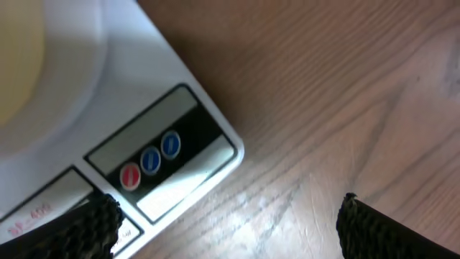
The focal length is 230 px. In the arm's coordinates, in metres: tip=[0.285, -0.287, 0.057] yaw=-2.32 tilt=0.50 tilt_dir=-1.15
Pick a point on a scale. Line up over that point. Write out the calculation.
Scale: at (114, 79)
Going straight down, the gripper lands at: (213, 183)
Error right in the image ≈ -0.054 m
Error up in the image ≈ 0.059 m
Image right, in the arm's axes = (cos(yaw), sin(yaw)) = (cos(-2.32), sin(-2.32)) = (-0.681, -0.732)
Image up, in the arm's axes = (-sin(yaw), cos(yaw)) = (0.732, -0.681)
Move = error right × image right + error up × image up = -0.054 × (-0.681, -0.732) + 0.059 × (0.732, -0.681) = (0.080, -0.001) m
Goal = tip + move = (0.285, -0.287) + (0.080, -0.001) = (0.365, -0.288) m
Distance to move = √(0.080² + (-0.001)²) = 0.080 m
Lined up before the move (within 0.02 m)? 0.080 ≥ 0.02, so no
